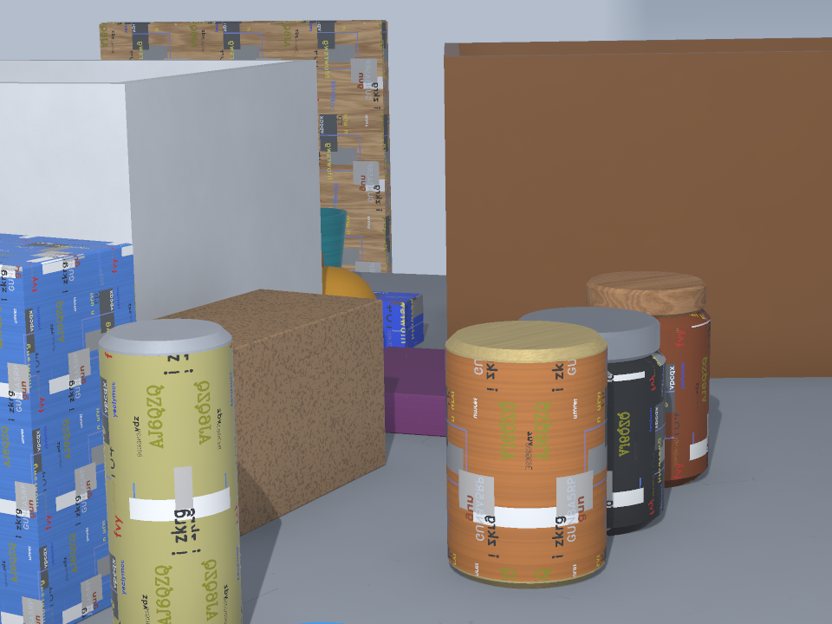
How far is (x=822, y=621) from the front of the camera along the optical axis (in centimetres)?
72.4

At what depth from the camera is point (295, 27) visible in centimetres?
343.1

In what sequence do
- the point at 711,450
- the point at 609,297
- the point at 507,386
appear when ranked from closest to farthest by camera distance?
the point at 507,386, the point at 609,297, the point at 711,450

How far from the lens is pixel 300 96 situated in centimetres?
109.3

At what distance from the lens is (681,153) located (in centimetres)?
113.9

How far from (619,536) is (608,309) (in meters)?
0.12

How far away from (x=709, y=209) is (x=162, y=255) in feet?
1.32

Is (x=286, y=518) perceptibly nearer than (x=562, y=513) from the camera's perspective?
No

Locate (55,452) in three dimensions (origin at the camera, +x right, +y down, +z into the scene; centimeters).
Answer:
(-15.1, 5.9, 71.4)

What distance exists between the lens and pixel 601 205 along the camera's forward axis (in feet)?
3.76

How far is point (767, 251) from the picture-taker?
3.776 ft

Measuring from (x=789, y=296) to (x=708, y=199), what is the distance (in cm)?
8.7

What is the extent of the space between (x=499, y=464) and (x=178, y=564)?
15.8cm

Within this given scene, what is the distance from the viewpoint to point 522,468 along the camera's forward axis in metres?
0.75

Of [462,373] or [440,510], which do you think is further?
[440,510]

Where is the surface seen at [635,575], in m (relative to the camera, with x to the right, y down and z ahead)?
(0.101, 0.121, 0.784)

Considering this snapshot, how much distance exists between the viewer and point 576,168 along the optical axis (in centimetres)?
114.3

